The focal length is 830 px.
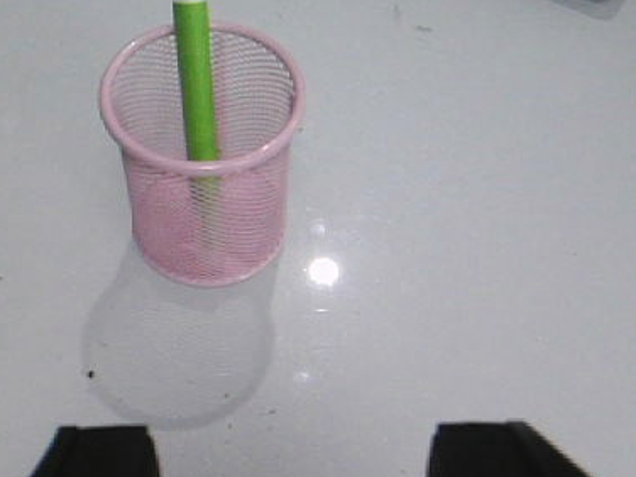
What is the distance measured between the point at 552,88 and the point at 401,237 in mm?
151

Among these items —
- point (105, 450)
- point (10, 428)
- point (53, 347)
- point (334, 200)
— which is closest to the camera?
point (105, 450)

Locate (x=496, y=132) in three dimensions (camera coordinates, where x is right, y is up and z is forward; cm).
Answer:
(10.4, 6.2, 49.7)

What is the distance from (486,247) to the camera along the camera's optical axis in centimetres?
44.8

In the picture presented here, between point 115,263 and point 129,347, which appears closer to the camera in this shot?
point 129,347

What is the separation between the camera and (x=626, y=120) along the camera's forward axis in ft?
1.668

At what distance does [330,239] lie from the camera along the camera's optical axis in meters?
0.444

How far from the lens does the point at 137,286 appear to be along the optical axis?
1.371 feet

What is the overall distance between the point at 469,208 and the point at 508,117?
0.246 feet

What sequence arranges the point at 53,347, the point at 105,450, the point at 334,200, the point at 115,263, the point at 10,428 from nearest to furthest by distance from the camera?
the point at 105,450
the point at 10,428
the point at 53,347
the point at 115,263
the point at 334,200

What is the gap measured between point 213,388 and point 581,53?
321 mm

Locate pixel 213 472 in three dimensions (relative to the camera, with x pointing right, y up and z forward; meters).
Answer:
(-0.046, -0.104, 0.367)

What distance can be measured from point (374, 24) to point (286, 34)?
0.058 metres

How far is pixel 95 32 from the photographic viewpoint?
521mm

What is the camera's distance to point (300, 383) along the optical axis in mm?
395

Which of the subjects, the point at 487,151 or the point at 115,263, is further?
the point at 487,151

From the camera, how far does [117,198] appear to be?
0.449m

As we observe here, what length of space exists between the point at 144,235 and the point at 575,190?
0.241 meters

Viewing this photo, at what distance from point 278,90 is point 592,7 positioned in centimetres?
28.1

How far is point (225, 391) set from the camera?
0.389 m

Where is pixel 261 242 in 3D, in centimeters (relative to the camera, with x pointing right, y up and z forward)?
(-2.8, -0.2, 40.9)

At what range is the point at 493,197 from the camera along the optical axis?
18.44 inches

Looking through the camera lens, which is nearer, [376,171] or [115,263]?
[115,263]
